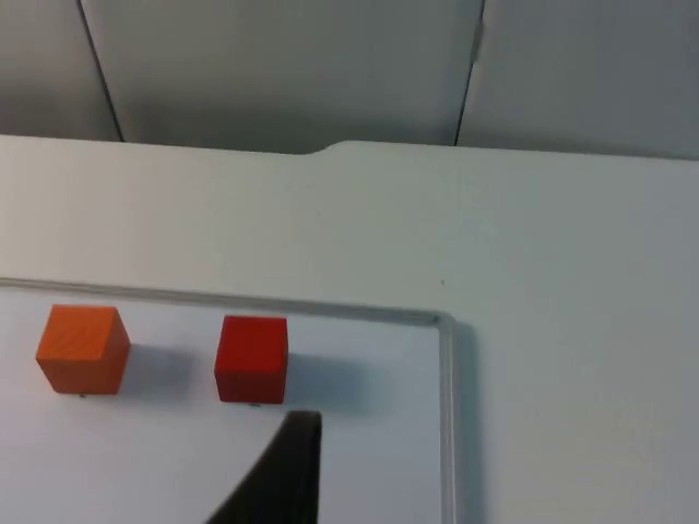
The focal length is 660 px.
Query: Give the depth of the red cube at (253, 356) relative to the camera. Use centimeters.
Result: 49.7 centimeters.
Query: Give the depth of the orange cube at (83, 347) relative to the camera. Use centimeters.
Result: 49.6 centimeters.
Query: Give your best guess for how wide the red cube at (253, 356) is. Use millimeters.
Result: 53 millimeters.
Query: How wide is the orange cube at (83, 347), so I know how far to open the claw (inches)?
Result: 2.8 inches.
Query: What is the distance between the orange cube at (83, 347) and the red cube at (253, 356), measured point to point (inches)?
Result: 4.9 inches.
